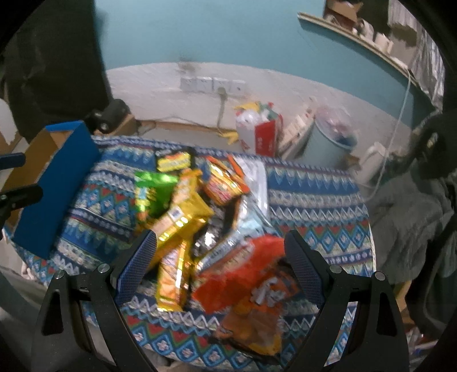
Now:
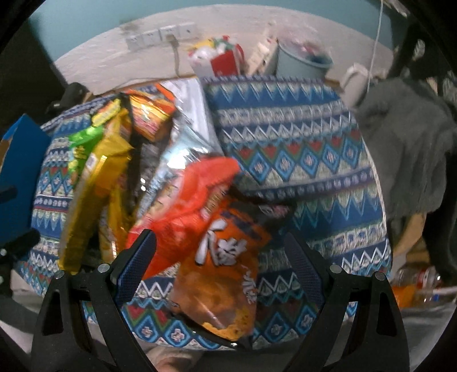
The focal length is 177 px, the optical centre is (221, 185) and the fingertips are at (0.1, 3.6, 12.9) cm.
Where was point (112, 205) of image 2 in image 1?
[182, 250]
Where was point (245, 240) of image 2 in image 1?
[284, 291]
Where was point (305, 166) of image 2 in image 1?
[324, 244]
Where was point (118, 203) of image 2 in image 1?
[187, 250]
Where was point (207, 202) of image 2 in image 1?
[267, 265]
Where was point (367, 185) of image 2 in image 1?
[365, 261]
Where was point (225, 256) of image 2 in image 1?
[270, 301]
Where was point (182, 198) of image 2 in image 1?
[251, 260]
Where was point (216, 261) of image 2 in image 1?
[266, 304]
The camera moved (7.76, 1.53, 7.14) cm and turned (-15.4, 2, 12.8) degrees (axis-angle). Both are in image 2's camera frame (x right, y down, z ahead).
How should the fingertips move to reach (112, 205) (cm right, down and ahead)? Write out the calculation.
Same point in image 1: (182, 250)
Lens distortion: too large to triangulate
Depth by eye ≈ 17.2 cm
Right of the camera ≈ -12.4 cm
Down from the camera ≈ 2.2 cm
From the fingertips = (right, down, depth) − fingertips = (-12.4, 2.2, 17.2) − (0.1, 3.6, 12.9) = (-12.5, -1.4, 4.3) cm
If I closed now, would that point be between the fingertips? no
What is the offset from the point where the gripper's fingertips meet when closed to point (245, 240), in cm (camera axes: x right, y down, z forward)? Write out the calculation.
Same point in image 1: (284, 291)
Lens distortion: too large to triangulate
Depth by eye ≈ 14.4 cm
Right of the camera ≈ 2.0 cm
Down from the camera ≈ 4.7 cm
From the fingertips = (right, down, depth) − fingertips = (2.0, 4.7, 14.4) − (0.1, 3.6, 12.9) = (1.9, 1.1, 1.5) cm
If I closed now, would that point be between the fingertips? maybe
